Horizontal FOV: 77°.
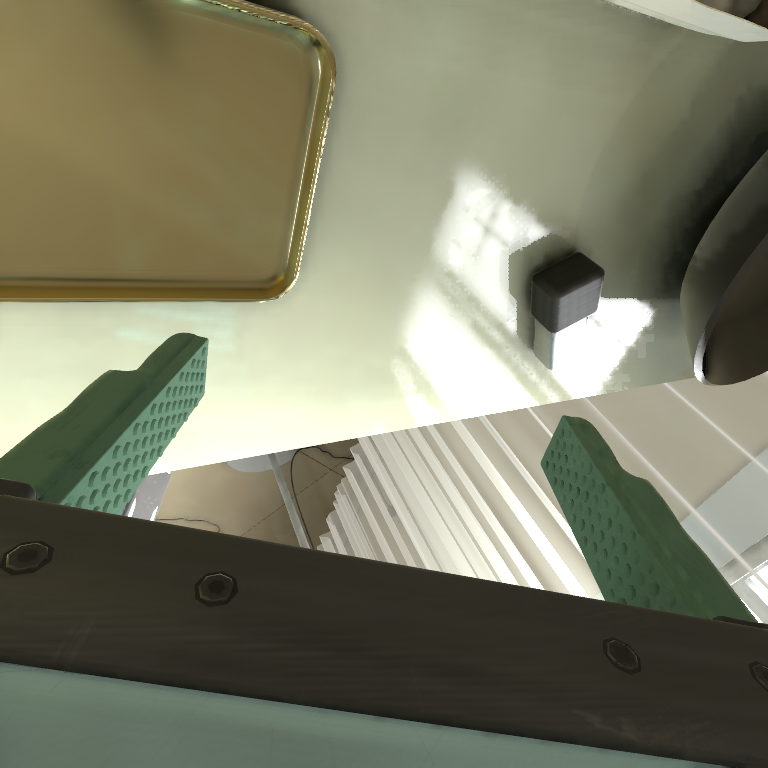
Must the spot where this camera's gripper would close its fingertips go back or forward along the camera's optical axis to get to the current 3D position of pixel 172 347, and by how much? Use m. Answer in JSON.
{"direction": "back", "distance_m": 0.022}

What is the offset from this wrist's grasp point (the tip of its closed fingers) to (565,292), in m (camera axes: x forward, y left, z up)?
(0.228, -0.143, 0.079)

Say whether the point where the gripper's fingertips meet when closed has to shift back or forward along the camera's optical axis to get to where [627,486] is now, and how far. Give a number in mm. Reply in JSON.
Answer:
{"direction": "back", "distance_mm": 31}

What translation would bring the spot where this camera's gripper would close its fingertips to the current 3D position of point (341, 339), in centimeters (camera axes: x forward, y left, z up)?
(20.6, 3.2, 3.9)

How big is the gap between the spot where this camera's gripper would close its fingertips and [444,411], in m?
0.34

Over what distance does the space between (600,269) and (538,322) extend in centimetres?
7.1

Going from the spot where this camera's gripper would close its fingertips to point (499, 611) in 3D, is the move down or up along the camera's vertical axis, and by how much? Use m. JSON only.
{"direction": "down", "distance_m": 0.023}

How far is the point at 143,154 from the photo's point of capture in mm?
221

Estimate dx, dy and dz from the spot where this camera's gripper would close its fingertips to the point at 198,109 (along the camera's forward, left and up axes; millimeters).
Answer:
(66, 84, 131)

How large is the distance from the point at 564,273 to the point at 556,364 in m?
0.10

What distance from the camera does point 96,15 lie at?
0.18 m

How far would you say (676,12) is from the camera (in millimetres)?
227

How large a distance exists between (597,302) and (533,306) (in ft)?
0.17

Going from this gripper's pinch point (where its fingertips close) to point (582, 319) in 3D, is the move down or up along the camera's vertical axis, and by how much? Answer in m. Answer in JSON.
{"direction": "up", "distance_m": 0.062}

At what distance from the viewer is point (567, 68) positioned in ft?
0.94

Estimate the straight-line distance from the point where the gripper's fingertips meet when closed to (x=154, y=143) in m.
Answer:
0.17

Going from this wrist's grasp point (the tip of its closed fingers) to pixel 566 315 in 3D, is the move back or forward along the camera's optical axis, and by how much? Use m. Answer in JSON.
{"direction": "forward", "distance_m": 0.248}

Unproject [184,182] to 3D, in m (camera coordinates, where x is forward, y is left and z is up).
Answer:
(0.237, 0.098, 0.099)

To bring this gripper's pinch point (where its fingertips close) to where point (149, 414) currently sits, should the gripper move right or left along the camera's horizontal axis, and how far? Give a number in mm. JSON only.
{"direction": "left", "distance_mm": 53}

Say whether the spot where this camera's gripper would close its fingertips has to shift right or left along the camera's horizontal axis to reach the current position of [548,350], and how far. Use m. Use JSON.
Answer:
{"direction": "right", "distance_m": 0.151}
